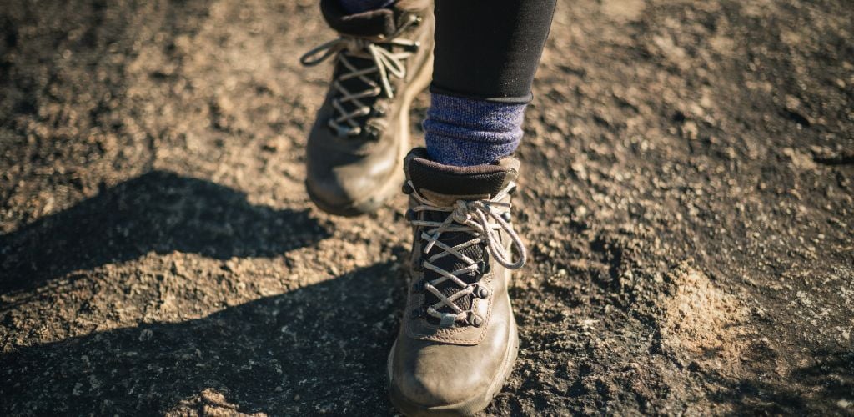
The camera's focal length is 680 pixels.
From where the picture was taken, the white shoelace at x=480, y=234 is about 583 millimeters away.
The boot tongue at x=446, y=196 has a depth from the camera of 556 millimeters.
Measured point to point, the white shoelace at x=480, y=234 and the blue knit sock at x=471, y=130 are 90 millimeters apart.
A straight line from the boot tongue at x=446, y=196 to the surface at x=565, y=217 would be 216 millimeters long.
